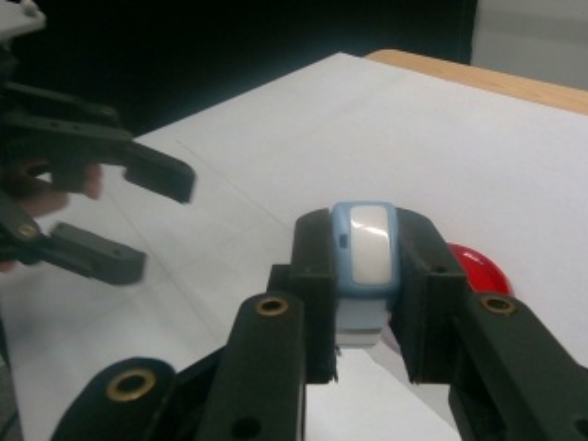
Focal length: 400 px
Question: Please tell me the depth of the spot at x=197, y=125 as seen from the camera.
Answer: I'd say 48.6 cm.

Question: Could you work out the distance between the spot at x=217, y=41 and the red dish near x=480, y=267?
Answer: ~62.1 cm

